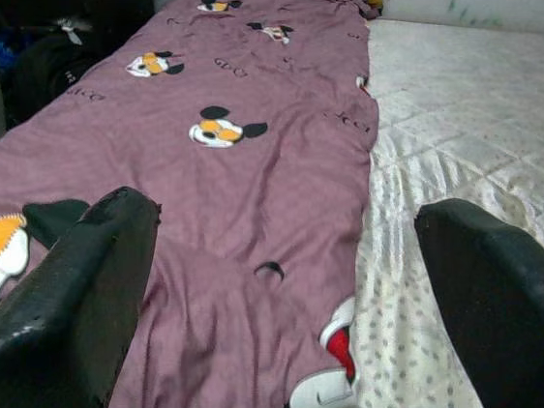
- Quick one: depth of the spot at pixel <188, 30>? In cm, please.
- About 99.7 cm.
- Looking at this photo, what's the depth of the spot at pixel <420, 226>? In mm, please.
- About 105 mm.
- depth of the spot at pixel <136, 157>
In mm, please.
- About 615 mm.
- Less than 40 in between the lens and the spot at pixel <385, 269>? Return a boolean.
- True
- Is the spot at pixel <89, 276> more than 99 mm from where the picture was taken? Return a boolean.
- False
